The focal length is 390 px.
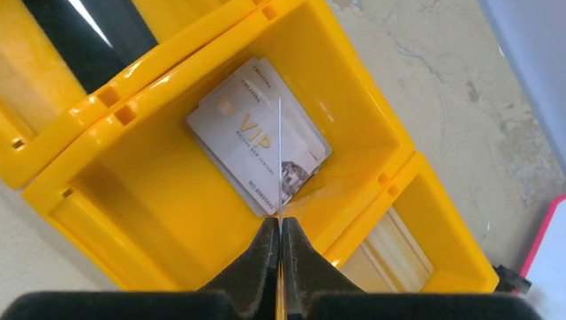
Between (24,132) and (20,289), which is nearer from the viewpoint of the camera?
(24,132)

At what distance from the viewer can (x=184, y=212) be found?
0.804 feet

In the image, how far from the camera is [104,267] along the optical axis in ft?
0.637

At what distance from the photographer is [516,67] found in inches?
16.86

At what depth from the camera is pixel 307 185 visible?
0.275 meters

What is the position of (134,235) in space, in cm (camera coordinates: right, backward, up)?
(-9.0, -23.0, -4.6)

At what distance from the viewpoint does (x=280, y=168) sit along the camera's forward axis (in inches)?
10.35

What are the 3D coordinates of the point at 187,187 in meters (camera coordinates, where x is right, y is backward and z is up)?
(-0.062, -0.247, -0.018)

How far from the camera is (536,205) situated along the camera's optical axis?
419 millimetres

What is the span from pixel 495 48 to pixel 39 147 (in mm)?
420

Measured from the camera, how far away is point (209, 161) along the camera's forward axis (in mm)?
255

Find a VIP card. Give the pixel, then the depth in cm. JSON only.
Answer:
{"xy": [256, 135], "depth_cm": 26.0}

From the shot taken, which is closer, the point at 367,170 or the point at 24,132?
the point at 24,132

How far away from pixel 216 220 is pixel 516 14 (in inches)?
15.35

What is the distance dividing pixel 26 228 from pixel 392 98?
11.13 inches

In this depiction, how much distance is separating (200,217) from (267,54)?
118 mm

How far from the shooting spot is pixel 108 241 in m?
0.187

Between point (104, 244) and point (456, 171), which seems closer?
point (104, 244)
